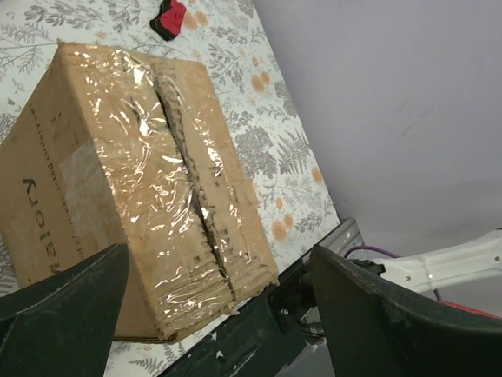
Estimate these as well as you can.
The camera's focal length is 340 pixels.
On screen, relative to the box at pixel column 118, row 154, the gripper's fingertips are lower.
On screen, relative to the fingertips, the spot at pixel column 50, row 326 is lower.
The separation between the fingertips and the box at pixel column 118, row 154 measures 77 millimeters.
